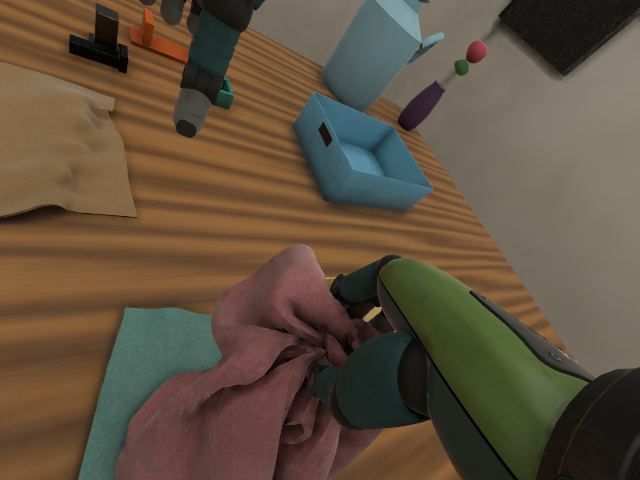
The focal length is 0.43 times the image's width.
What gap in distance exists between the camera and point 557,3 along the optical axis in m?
1.355

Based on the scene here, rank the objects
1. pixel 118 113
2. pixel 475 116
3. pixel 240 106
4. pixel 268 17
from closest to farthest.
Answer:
1. pixel 118 113
2. pixel 240 106
3. pixel 268 17
4. pixel 475 116

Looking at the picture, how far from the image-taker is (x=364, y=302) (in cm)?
19.2

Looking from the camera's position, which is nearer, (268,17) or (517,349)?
(517,349)

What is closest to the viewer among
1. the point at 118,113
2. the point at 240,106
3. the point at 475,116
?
the point at 118,113

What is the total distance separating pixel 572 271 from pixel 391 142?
1.144 m

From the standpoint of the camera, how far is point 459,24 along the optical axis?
4.977 ft

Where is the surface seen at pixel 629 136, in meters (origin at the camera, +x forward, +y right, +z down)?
(1.204, 1.275, -0.426)

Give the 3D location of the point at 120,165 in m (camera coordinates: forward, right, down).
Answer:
(0.394, -0.269, -0.101)

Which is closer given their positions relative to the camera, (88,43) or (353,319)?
(353,319)

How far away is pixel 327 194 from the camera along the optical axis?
61.1 centimetres

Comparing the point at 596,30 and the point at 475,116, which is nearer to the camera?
the point at 596,30

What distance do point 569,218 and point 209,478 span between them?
1.702 m

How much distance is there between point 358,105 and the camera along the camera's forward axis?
1.002 m

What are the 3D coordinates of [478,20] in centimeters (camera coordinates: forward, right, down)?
(153.4, 83.2, -115.2)

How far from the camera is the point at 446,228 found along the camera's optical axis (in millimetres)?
916

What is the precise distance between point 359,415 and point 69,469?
0.890 ft

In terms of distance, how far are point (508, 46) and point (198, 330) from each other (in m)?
2.015

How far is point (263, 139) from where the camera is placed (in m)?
0.623

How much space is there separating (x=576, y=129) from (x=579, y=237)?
1.617 ft

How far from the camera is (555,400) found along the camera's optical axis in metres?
0.062

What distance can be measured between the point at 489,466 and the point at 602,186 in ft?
5.610

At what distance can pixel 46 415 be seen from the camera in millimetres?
238
